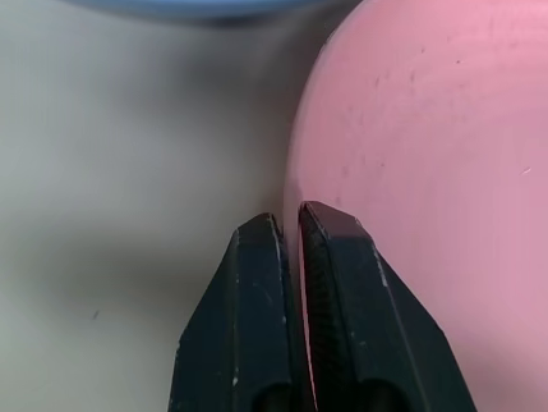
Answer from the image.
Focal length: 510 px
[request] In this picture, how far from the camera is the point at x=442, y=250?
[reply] 0.129 metres or so.
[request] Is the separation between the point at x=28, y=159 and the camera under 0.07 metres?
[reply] No
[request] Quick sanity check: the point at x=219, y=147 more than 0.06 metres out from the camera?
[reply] Yes
